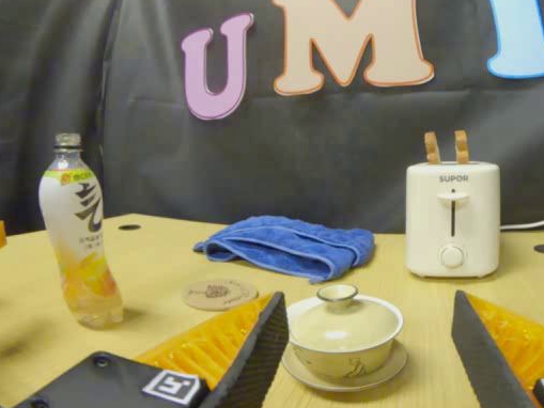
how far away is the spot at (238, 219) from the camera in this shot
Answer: around 35.7 inches
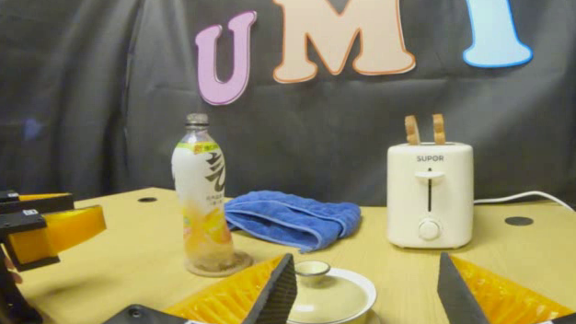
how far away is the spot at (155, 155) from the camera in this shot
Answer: around 37.5 inches
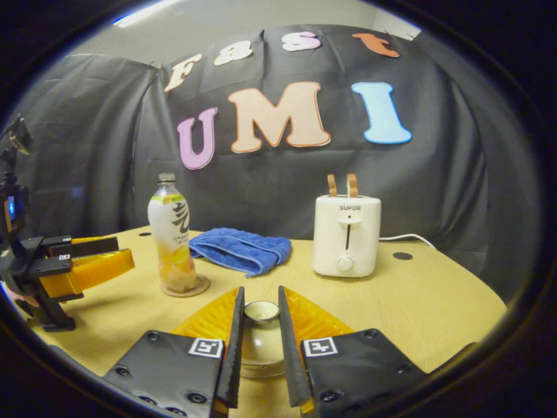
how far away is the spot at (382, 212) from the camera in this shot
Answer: around 21.7 inches
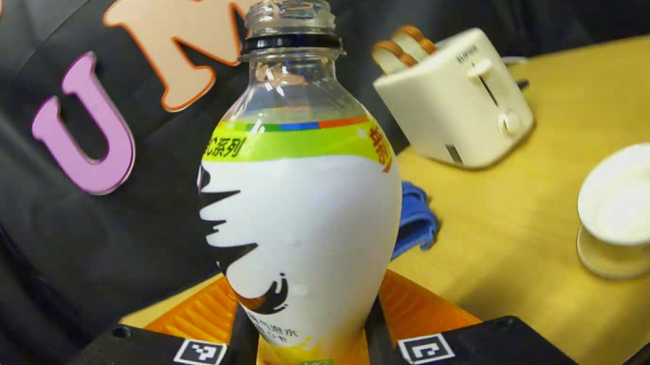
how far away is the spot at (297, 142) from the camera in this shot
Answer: around 2.6 inches
